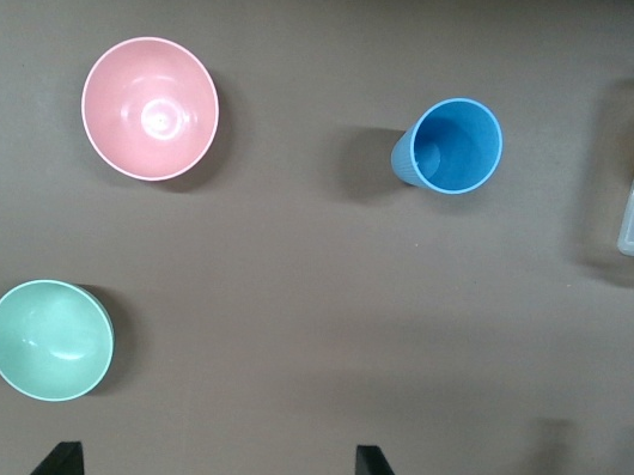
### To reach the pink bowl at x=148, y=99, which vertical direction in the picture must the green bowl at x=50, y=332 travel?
up

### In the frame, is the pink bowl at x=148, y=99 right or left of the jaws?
left

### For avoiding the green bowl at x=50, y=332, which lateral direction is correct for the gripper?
right

